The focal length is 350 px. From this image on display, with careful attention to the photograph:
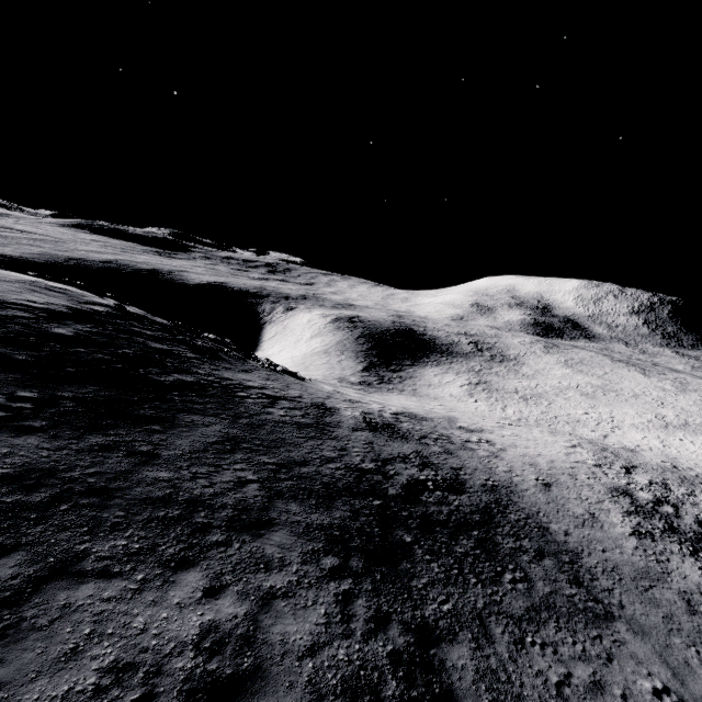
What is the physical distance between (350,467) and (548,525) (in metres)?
10.0

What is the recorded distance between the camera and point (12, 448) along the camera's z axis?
30.9ft

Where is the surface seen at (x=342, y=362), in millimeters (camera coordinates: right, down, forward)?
(-1600, 2239, 68250)

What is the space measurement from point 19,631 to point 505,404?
59730 mm

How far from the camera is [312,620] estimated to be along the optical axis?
26.5 ft

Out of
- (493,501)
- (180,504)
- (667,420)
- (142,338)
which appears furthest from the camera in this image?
(667,420)

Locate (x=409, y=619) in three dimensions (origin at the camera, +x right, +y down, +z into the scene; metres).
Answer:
(1.53, 6.99, 9.15)

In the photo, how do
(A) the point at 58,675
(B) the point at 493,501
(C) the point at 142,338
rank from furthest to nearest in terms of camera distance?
(C) the point at 142,338
(B) the point at 493,501
(A) the point at 58,675

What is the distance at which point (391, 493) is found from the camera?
15000 millimetres

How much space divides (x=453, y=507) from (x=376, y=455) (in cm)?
434

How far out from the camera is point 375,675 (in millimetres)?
7383

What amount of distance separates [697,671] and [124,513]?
17342 mm

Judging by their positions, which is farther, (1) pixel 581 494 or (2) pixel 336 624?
(1) pixel 581 494

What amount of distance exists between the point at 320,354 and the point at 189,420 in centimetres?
5886

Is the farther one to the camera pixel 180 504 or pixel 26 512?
pixel 180 504

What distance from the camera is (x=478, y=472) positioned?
2034 centimetres

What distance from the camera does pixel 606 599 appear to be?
12.8 metres

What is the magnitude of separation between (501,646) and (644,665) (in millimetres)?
4919

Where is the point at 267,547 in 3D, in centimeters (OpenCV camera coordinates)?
(-230, 540, 962)

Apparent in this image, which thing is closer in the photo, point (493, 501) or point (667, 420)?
point (493, 501)

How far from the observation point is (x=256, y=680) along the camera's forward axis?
645cm

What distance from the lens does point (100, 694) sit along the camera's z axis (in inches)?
214

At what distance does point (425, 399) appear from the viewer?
184ft
